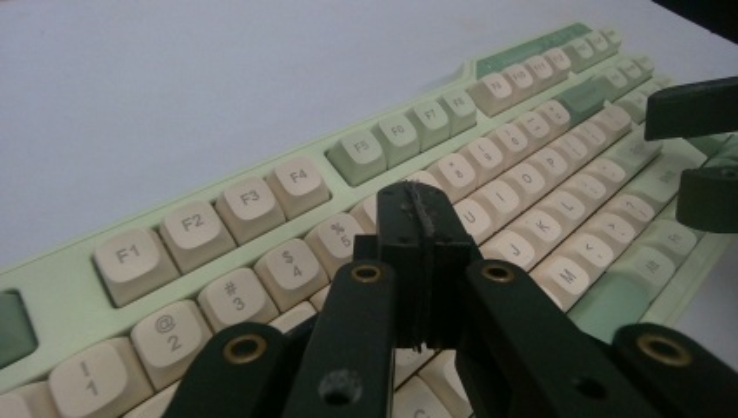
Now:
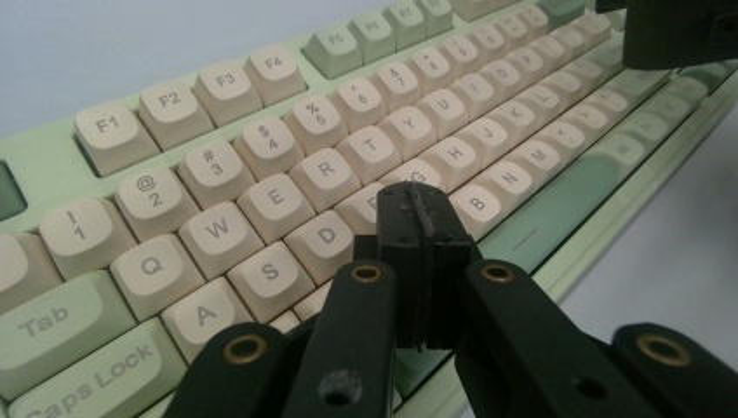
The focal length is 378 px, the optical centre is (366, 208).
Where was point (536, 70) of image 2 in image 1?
[561, 174]
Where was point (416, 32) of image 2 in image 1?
[441, 133]
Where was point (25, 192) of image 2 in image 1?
[37, 327]
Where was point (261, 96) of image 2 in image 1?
[285, 211]
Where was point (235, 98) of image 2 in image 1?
[259, 218]
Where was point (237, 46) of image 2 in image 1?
[257, 128]
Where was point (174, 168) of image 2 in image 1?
[194, 296]
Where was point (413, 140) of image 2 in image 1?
hidden
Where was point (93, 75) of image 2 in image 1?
[112, 161]
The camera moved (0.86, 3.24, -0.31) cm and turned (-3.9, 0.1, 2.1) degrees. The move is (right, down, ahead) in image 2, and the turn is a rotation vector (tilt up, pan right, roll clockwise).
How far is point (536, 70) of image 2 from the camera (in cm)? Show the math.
Same point in image 1: (561, 174)
Lens distortion: small
Corrected for the turn = (561, 174) rotated by (3.9, -0.1, -2.1) degrees = (560, 141)
Shift in y = 141 − 70 = 71 px
Pixels from centre = 141 − 208 = -67 px
Depth = (focal length × move down − pixels from centre × move ahead) / shift = (378 × 3.24 − (-67) × (-0.31)) / 71 = (1224.72 − 20.77) / 71 = 1203.95 / 71 = 17.0 cm
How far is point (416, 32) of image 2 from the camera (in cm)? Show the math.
Same point in image 1: (441, 133)
Lens distortion: small
Corrected for the turn = (441, 133) rotated by (3.9, -0.1, -2.1) degrees = (438, 103)
Shift in y = 103 − 32 = 71 px
Pixels from centre = 103 − 208 = -105 px
Depth = (focal length × move down − pixels from centre × move ahead) / shift = (378 × 3.24 − (-105) × (-0.31)) / 71 = (1224.72 − 32.55) / 71 = 1192.17 / 71 = 16.8 cm
